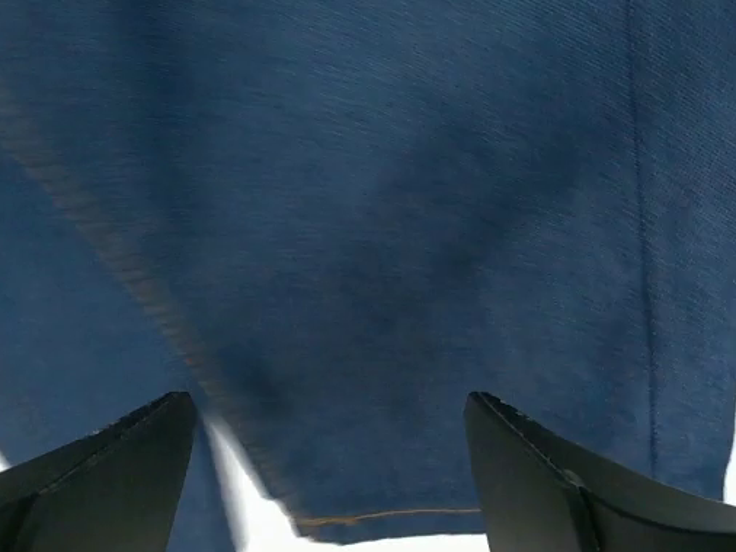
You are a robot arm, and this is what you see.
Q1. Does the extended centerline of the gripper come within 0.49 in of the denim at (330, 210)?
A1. no

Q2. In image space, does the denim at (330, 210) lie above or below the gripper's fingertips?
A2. above

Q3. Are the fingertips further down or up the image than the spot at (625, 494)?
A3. up

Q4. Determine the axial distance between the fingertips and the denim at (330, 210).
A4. 0.044 m

